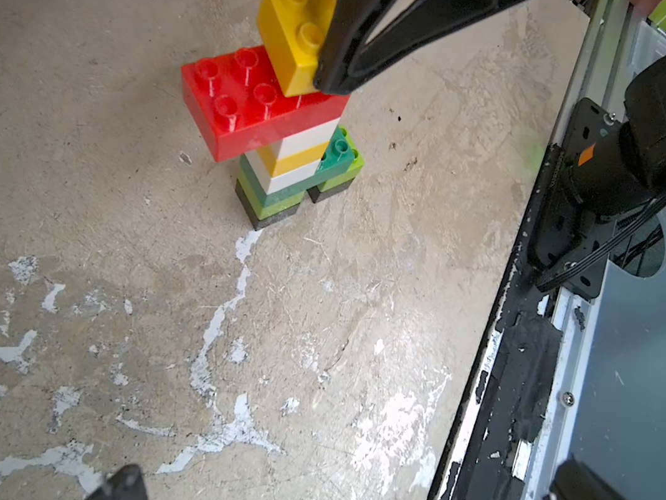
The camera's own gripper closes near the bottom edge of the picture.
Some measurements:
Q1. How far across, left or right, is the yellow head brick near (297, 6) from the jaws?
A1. 21 mm left

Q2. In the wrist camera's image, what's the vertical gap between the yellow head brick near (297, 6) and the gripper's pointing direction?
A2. 93 mm up

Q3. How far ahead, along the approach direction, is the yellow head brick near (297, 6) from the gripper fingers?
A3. 108 mm

